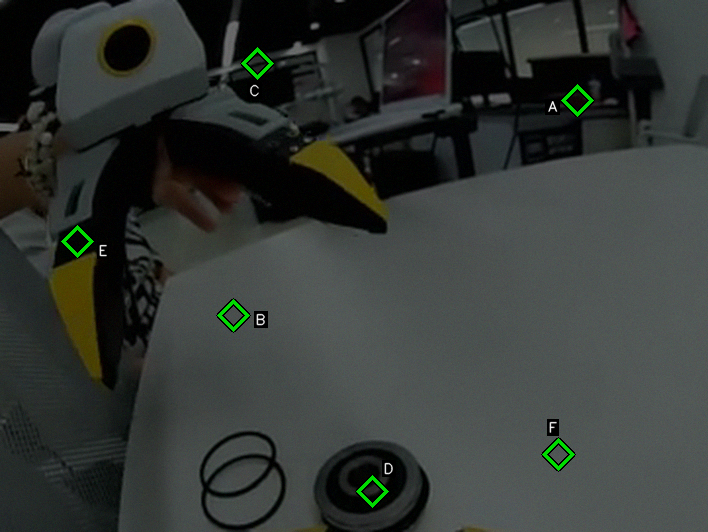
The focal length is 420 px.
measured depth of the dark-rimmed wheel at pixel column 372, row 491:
13.1 cm
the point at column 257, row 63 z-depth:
421.6 cm
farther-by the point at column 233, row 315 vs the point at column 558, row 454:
19.8 cm
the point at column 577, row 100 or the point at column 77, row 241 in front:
the point at column 77, row 241
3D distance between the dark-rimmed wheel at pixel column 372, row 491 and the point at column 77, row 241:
14.3 cm
